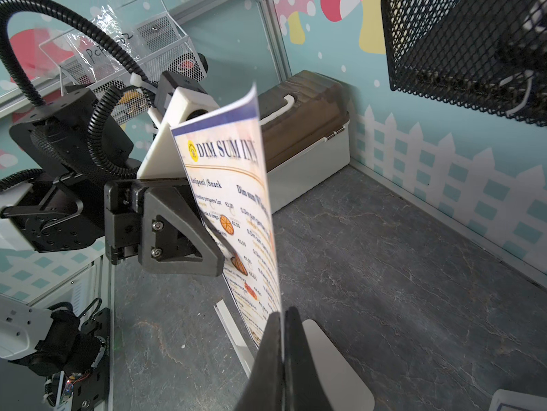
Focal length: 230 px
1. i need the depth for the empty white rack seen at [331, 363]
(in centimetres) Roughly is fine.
38 centimeters
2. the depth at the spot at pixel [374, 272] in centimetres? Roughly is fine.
44 centimeters
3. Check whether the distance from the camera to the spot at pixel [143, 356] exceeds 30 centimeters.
yes
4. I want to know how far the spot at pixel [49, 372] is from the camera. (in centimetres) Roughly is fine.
45 centimeters
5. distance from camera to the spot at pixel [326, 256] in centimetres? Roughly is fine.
49 centimeters
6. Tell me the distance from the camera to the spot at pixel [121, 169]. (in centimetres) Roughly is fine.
22 centimeters
